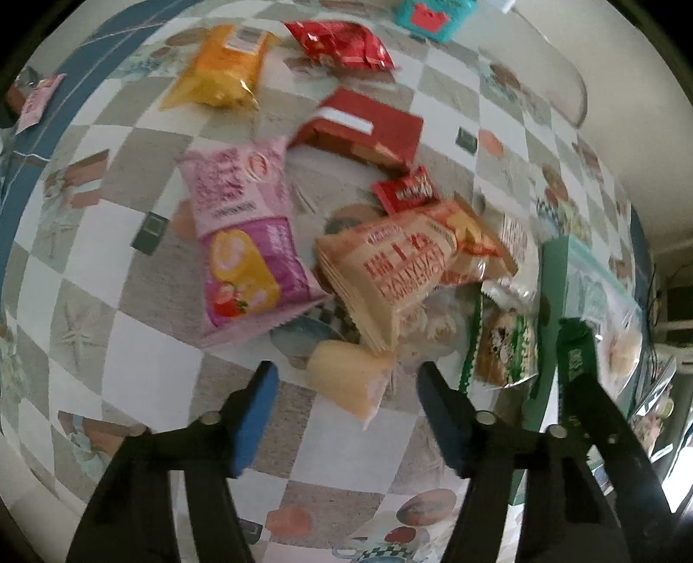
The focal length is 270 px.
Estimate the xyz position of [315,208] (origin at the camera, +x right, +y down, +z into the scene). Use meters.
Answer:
(-0.017, -0.051, 0.145)

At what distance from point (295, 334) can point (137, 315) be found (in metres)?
0.095

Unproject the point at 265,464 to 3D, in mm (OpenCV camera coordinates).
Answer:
(-46, 96, 127)

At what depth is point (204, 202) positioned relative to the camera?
0.099 meters

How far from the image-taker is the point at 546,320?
0.164 metres

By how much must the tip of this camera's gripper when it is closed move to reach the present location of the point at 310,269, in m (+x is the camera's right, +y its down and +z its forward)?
(-0.018, -0.050, 0.011)

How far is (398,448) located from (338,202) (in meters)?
0.153

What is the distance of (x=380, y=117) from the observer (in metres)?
0.131

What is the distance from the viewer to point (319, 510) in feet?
0.426

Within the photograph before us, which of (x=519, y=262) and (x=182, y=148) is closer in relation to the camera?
(x=182, y=148)

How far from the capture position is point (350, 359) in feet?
0.380

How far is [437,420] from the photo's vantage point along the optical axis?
0.086 m

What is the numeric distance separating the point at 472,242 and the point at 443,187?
6.5 cm

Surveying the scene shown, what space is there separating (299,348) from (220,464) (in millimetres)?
85

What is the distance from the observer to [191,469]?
0.050m

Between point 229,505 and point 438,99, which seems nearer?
point 229,505

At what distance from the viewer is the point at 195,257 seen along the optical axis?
128mm

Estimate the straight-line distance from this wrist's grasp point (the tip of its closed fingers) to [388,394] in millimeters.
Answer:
36

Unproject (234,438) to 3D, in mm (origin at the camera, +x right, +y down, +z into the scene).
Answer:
(-32, 40, 64)

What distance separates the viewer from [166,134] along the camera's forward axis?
12.7cm

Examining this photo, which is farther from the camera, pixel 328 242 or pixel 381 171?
pixel 381 171

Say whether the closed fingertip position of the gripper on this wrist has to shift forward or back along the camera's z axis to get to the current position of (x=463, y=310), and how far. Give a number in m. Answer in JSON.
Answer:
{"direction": "forward", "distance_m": 0.030}

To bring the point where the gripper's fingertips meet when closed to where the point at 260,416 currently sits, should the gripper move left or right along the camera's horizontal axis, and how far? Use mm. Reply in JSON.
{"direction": "left", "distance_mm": 30}

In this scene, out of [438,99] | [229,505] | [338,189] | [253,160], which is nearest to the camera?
[229,505]

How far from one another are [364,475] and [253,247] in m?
0.144

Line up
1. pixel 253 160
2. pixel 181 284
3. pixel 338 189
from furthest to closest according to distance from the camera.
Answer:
pixel 338 189 → pixel 181 284 → pixel 253 160

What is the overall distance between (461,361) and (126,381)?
21.0cm
